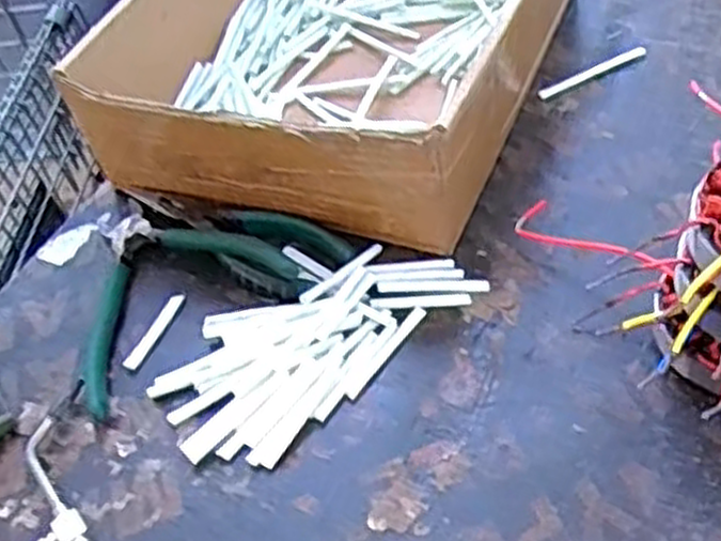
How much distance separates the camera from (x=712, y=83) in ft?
1.838

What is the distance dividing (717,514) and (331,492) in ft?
0.571

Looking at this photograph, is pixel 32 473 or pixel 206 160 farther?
pixel 206 160

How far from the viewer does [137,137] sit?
0.557 meters

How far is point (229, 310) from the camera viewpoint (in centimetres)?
48.3

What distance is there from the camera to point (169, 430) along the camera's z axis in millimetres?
441

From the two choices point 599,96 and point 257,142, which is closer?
point 257,142

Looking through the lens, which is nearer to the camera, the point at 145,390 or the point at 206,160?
the point at 145,390

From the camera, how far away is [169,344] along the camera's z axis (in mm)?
475

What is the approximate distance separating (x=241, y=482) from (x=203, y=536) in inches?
1.13

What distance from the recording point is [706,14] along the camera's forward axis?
2.016 ft

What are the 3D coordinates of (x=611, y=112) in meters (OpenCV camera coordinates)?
(0.167, -0.105, 0.555)

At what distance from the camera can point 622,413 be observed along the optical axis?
16.02 inches

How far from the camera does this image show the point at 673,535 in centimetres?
36.3

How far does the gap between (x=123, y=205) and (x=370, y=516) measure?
10.91 inches

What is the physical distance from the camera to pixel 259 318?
1.540ft

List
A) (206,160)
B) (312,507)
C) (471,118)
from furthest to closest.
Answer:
(206,160) → (471,118) → (312,507)

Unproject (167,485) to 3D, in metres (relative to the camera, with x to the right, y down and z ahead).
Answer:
(-0.091, 0.102, 0.422)

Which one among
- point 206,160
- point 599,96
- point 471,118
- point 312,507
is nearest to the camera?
point 312,507

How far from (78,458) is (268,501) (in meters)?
0.102

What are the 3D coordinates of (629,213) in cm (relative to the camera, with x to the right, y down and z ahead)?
(16.1, -3.4, 49.9)

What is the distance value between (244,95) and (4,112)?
529 mm

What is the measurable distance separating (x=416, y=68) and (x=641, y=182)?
0.182m
